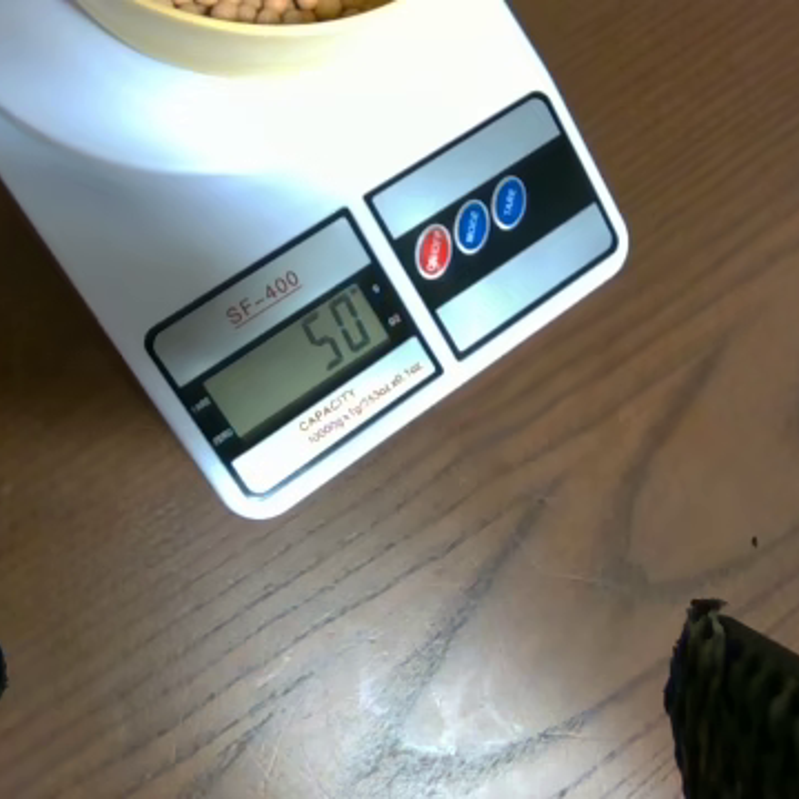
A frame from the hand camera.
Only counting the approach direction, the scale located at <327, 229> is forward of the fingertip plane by 12.6 cm.
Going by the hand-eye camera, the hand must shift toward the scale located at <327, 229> up.
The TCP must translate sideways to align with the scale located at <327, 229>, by 0.3 cm to the left.
